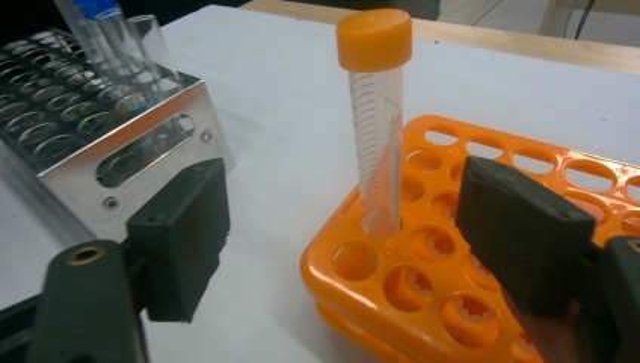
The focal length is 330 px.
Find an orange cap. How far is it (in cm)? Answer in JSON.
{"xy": [375, 31], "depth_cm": 8.5}
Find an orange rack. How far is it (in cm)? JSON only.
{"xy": [405, 291], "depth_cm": 12.4}
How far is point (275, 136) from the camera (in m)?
0.276
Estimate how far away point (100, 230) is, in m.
0.188
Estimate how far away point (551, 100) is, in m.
0.262
